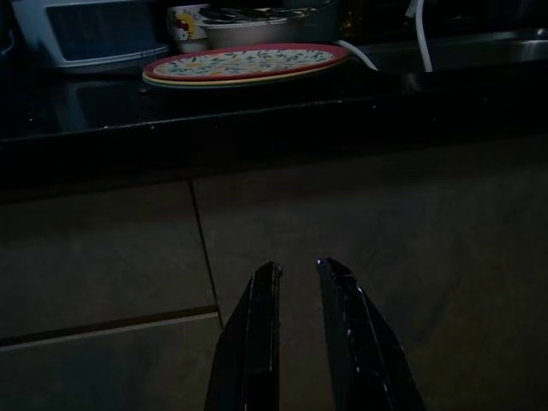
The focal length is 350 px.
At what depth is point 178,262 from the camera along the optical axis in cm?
35.7

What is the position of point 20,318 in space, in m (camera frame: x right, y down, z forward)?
(-0.271, 0.123, 0.360)

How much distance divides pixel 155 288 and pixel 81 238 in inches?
3.56

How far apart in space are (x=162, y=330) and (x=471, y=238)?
383mm

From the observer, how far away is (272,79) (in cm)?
27.8

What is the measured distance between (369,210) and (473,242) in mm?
156

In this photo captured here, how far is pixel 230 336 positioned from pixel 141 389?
45.4cm

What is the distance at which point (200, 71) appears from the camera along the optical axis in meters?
0.370

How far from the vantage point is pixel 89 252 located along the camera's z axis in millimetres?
334

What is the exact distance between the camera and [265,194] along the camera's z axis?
0.337m

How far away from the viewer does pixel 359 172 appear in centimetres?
34.3

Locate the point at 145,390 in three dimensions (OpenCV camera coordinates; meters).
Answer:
(-0.172, 0.245, 0.446)

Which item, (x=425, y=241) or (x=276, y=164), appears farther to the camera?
(x=425, y=241)

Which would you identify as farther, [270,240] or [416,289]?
[416,289]

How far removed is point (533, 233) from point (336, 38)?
49.4cm

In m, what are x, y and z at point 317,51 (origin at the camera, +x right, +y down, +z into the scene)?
(0.046, -0.176, 0.402)

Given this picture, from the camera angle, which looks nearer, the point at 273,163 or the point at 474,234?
the point at 273,163

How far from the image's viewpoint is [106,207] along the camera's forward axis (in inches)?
12.39

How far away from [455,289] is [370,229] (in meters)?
0.176

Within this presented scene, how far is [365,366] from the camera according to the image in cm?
6.7

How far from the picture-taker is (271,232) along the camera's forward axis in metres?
0.358
